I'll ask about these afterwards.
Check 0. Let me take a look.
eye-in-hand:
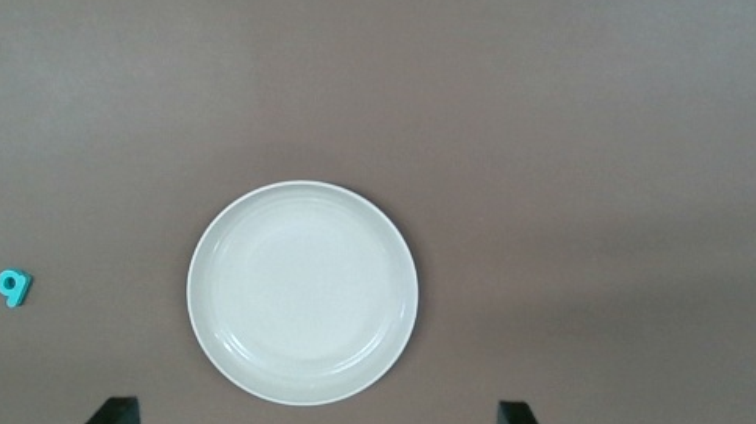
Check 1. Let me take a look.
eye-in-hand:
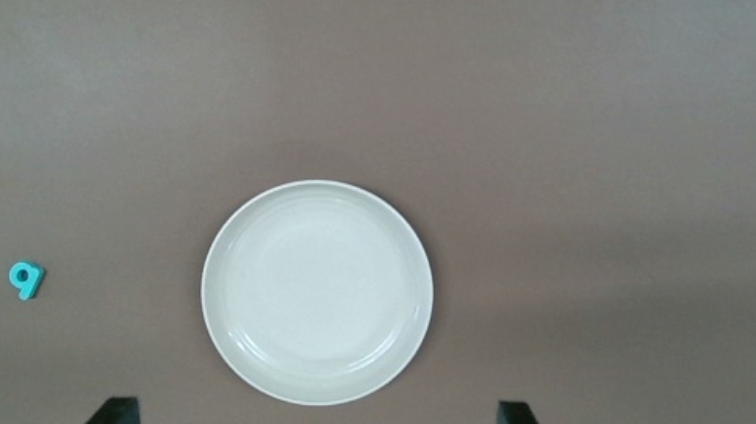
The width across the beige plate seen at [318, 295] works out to 200 millimeters.
